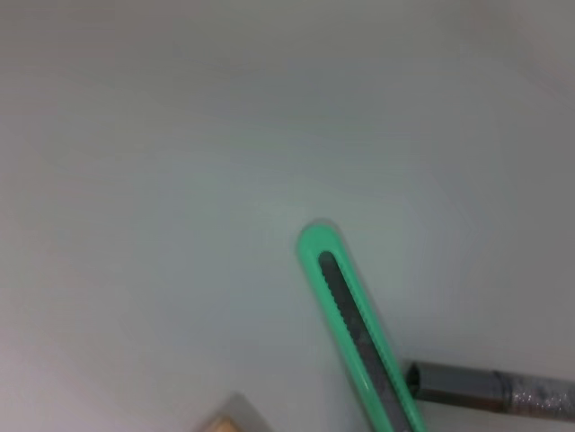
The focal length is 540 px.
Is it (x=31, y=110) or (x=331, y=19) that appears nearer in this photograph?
(x=31, y=110)

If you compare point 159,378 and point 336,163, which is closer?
point 159,378

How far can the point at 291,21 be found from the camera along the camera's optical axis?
20.4cm

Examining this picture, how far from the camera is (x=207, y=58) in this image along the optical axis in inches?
7.63

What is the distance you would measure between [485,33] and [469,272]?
0.320ft

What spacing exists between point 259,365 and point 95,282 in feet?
0.193

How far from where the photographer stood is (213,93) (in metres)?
0.192

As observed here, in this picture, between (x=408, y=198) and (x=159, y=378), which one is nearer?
(x=159, y=378)

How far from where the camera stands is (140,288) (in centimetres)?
17.5

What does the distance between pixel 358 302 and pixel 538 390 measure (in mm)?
68

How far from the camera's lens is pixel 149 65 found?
0.619 feet

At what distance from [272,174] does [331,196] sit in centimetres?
2.3

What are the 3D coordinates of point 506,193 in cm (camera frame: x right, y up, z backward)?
(8.2, 0.9, -21.1)

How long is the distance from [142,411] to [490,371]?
0.382ft

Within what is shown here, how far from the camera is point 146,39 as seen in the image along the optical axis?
0.190 m

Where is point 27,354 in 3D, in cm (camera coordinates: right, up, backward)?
(-8.0, -4.1, -16.5)

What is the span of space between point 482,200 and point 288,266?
0.080 m

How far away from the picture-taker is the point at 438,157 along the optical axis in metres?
0.208

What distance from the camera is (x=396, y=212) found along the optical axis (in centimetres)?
20.0

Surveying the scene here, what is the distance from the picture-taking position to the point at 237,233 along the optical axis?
7.29 inches

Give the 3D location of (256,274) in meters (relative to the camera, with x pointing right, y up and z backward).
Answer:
(-0.013, -0.020, -0.184)
